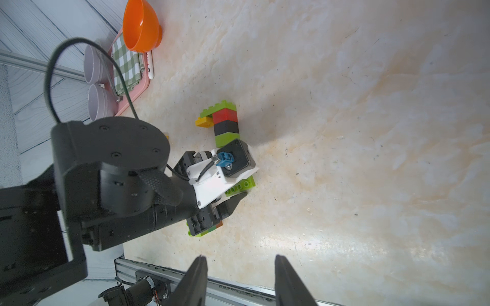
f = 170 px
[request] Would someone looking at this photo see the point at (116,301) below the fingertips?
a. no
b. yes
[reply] b
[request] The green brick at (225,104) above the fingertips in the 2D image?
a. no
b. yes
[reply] b
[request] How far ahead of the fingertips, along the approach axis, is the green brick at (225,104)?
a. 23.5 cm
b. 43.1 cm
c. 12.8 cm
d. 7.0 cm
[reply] a
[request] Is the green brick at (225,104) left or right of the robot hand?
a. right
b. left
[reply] b
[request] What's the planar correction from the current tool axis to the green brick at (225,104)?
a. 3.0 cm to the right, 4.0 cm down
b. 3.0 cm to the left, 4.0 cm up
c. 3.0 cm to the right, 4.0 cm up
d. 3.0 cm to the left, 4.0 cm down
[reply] b
